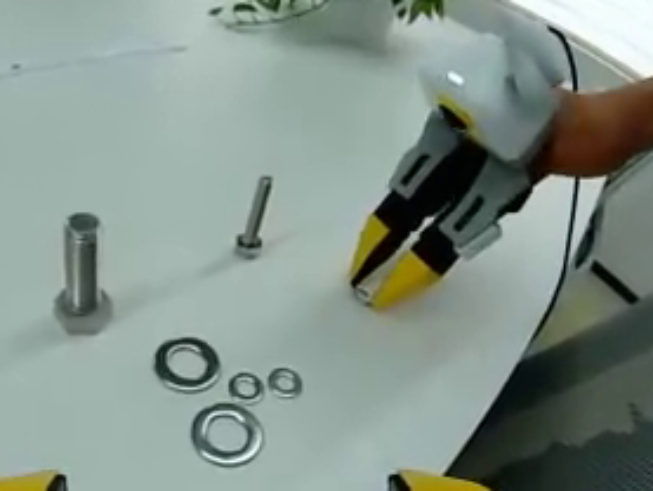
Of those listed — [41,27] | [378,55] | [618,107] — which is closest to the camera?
[618,107]

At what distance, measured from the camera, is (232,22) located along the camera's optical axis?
85.5 centimetres

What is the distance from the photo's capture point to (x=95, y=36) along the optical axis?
2.065 ft

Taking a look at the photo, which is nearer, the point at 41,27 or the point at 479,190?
the point at 479,190

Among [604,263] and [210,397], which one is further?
[604,263]

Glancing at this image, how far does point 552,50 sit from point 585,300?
7.104 ft

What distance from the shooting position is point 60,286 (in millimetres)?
269

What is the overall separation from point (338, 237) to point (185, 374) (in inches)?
7.33

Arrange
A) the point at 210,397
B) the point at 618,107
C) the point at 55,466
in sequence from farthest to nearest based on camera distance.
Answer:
the point at 618,107, the point at 210,397, the point at 55,466

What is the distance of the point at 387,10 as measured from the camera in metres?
0.939

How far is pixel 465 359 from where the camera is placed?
0.338 m

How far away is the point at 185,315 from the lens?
287 mm

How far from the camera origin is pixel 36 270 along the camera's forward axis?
0.271m

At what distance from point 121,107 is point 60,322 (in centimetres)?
29.9

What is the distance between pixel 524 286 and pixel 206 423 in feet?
1.065

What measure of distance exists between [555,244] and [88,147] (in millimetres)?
501

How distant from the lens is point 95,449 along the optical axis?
0.661 ft

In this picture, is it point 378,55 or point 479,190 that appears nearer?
point 479,190

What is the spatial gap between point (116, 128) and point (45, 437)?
321 millimetres

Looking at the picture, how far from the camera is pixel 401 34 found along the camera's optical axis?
4.126ft

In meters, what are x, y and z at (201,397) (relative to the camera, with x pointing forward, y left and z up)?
(0.246, 0.063, -0.080)

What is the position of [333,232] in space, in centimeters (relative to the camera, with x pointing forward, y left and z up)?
(40.4, -0.6, 1.0)

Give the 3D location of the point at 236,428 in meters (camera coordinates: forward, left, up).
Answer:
(0.240, 0.043, -0.093)
